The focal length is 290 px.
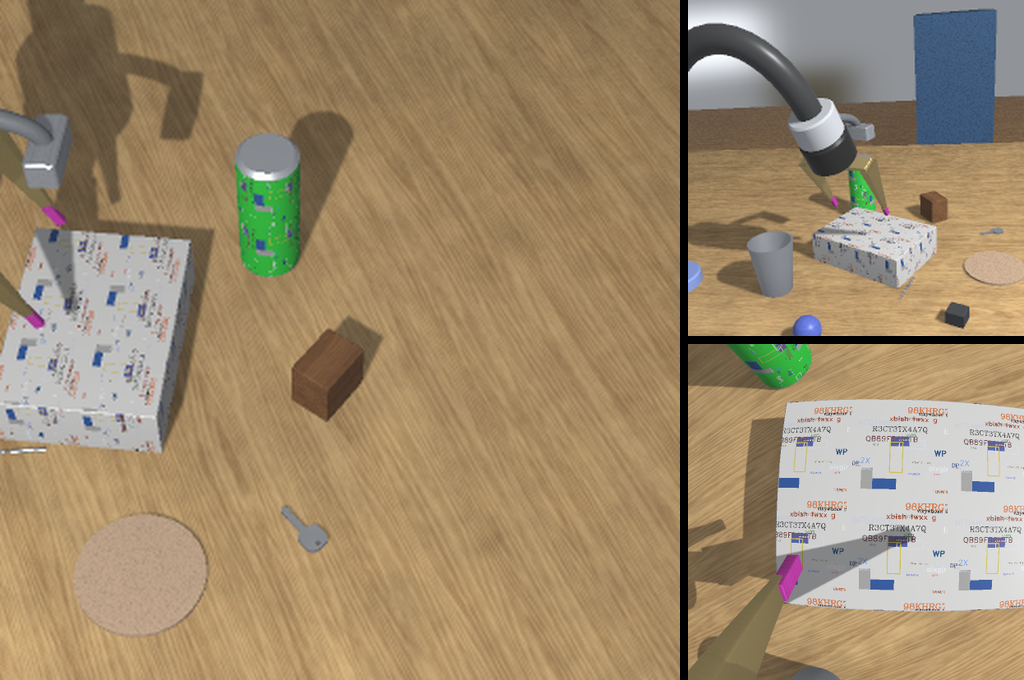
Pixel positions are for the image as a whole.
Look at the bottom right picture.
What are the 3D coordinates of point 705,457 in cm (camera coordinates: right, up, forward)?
(-14.9, 5.1, 25.3)

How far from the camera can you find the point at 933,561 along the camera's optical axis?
16.4 cm

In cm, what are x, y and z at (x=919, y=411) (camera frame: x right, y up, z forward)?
(3.8, 6.3, 16.8)

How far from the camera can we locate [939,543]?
0.163 m

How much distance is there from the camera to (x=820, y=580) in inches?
6.87

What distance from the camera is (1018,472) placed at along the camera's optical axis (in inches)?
6.16

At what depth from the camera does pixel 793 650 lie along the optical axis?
232 millimetres

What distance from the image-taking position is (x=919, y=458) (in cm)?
16.7

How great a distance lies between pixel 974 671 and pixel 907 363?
0.277m

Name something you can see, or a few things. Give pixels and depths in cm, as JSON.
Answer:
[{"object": "box", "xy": [914, 504], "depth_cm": 16.7}, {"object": "can", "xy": [764, 344], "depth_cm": 17.1}]

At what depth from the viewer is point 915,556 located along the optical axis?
166 millimetres

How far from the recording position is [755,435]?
9.60 inches
